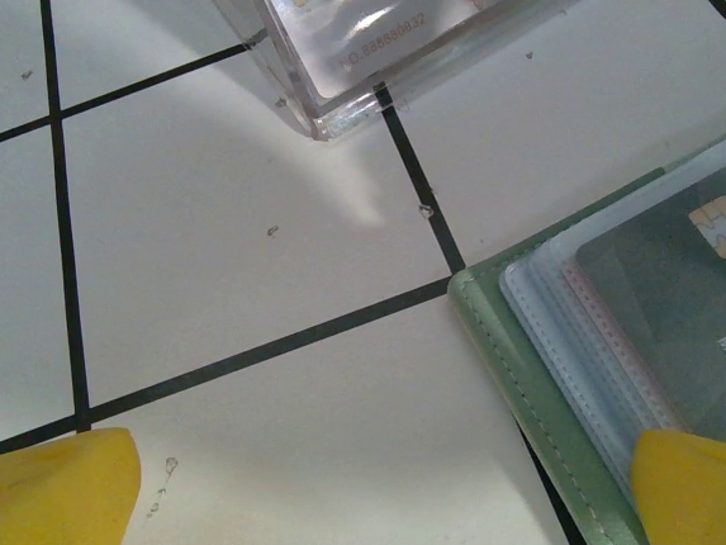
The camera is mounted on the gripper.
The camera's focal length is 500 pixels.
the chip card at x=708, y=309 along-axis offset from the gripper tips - 2 centimeters
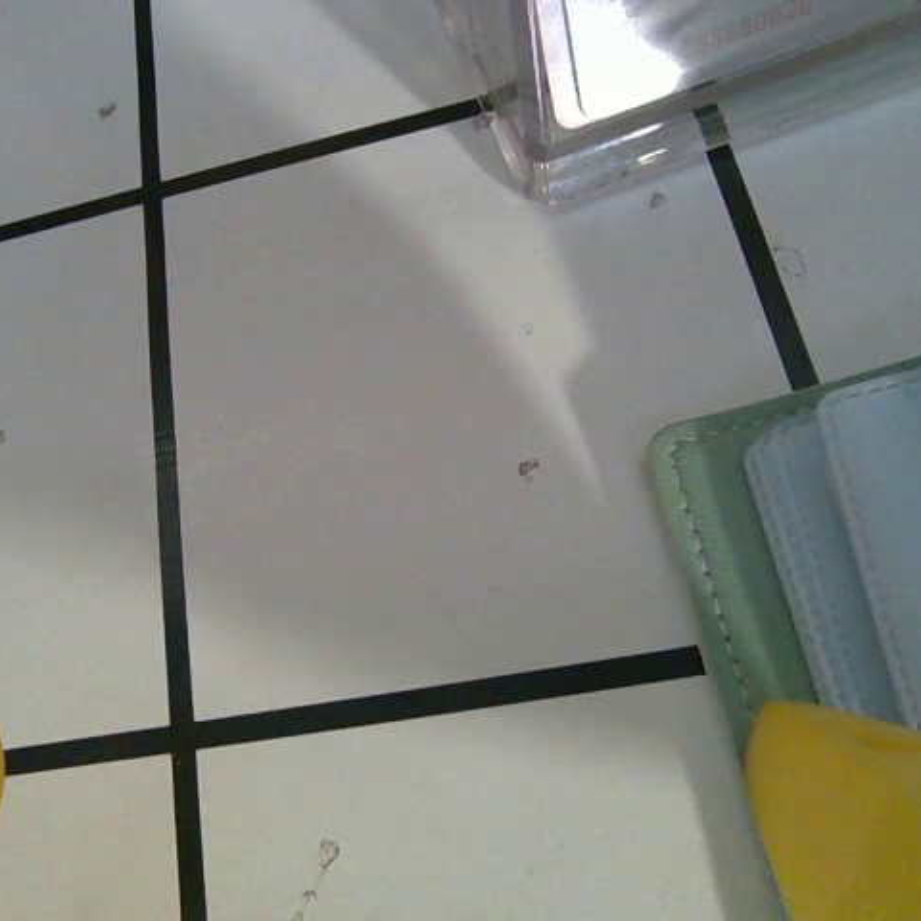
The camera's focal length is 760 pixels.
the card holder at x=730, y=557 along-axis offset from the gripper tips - 2 centimeters
